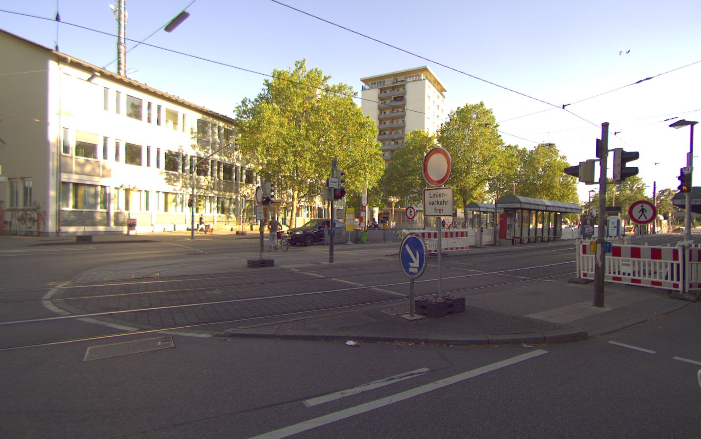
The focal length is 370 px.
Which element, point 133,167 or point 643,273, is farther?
point 133,167

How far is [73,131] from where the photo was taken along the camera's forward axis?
27.4 m

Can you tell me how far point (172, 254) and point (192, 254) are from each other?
0.74 meters

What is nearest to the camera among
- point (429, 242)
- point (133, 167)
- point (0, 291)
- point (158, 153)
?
point (0, 291)

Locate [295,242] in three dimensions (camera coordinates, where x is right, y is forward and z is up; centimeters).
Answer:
(-330, 2241, -136)

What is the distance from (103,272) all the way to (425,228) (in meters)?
11.6

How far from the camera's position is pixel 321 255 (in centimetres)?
1532

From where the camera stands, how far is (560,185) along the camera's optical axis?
73.3 metres

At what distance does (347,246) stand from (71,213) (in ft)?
70.1

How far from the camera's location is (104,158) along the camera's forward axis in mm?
29470

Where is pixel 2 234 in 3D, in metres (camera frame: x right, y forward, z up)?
(-23.34, 25.27, -0.94)

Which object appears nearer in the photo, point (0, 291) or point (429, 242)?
point (0, 291)

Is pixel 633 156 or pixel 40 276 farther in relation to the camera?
pixel 40 276

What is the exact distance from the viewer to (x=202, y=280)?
9166 millimetres

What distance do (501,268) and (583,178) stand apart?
555cm

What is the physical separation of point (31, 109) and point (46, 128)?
224 centimetres

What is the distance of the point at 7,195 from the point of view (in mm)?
27888

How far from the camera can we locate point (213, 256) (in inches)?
556

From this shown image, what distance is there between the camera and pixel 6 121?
27713mm

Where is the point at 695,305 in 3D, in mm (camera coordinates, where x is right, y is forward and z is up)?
(7187, 7572, -1717)

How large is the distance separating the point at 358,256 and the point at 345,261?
1.68 metres

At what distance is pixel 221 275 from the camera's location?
9.99m

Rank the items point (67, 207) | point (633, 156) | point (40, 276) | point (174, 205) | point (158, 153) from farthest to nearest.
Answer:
1. point (174, 205)
2. point (158, 153)
3. point (67, 207)
4. point (40, 276)
5. point (633, 156)
